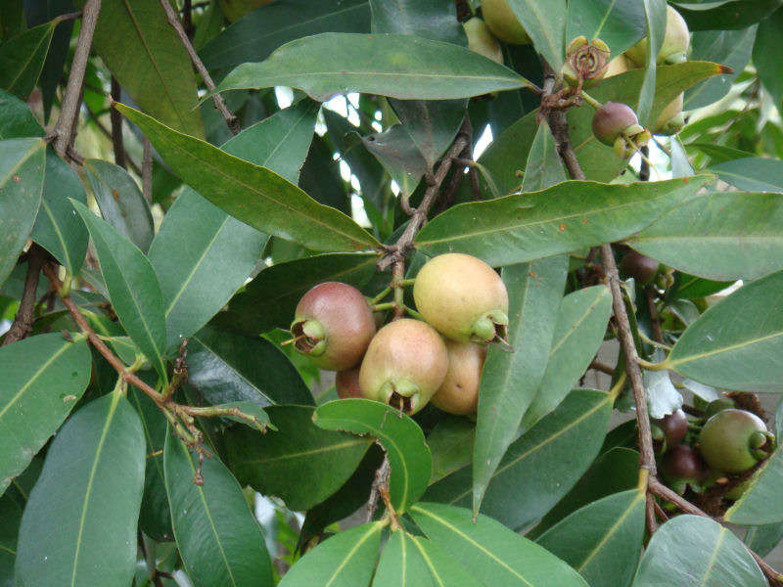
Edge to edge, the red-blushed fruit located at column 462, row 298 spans 4.0 cm.
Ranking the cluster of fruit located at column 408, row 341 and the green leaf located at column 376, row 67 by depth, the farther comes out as the green leaf.
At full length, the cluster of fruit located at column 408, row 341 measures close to 8.1 cm.
